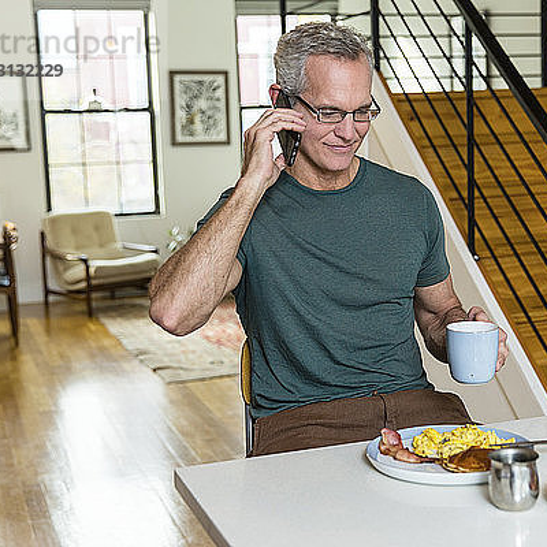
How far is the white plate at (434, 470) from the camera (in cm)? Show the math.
Opposite edges: (374, 439), (523, 439)
Real span ≈ 20.5 cm
Apparent span = 523 − 374 = 149 px
Focal length ≈ 1030 px
Distance = focal length × real span ÷ apparent span = 1030 × 20.5 ÷ 149 = 141.7 cm
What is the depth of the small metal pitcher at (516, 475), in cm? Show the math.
Opposite edges: (513, 447), (513, 512)
Real span ≈ 8.1 cm
Apparent span = 512 − 447 = 65 px
Distance = focal length × real span ÷ apparent span = 1030 × 8.1 ÷ 65 = 128.4 cm
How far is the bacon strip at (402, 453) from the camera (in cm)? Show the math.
Opposite edges: (379, 437), (434, 460)
Real span ≈ 8.6 cm
Apparent span = √((434 − 379)² + (460 − 437)²) = 60 px
Distance = focal length × real span ÷ apparent span = 1030 × 8.6 ÷ 60 = 147.6 cm
